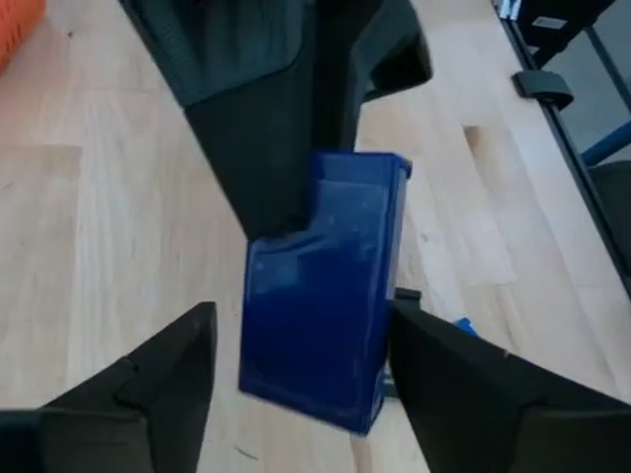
Prompt: How much lateral travel brings the tool tip in line with the smooth blue rectangle? Tell me briefly.
Response: Looks like 0.5 centimeters to the right.

Prompt: From the hand camera, give the smooth blue rectangle's vertical offset from the gripper centerline. Tell me briefly.
Response: 1.6 centimeters up relative to the gripper axis.

Prompt: For this image, determine the depth of the smooth blue rectangle. Tell me briefly.
Response: I'd say 9.0 centimeters.

